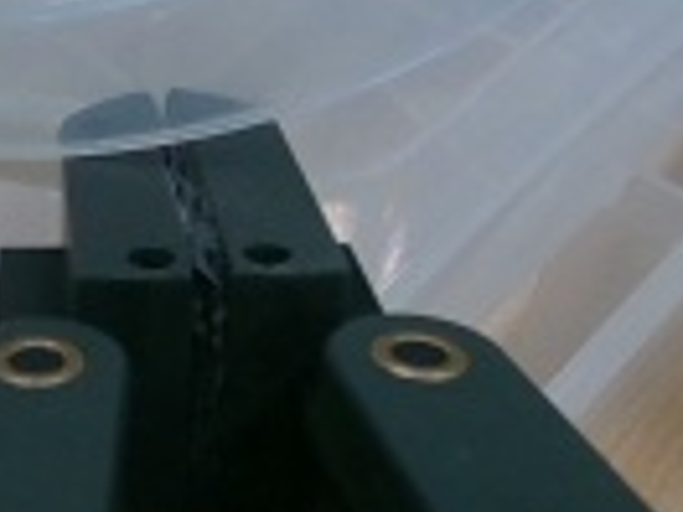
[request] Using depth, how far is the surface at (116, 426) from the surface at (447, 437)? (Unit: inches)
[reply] 0.8 inches
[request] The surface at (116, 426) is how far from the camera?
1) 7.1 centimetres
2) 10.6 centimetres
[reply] 1)
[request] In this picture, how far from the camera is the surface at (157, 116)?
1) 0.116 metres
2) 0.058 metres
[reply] 1)
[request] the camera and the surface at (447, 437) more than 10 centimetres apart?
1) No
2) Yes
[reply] 1)
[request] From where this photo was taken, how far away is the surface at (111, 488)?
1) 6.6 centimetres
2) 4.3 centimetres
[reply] 1)
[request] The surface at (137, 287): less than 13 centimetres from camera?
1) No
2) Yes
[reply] 2)
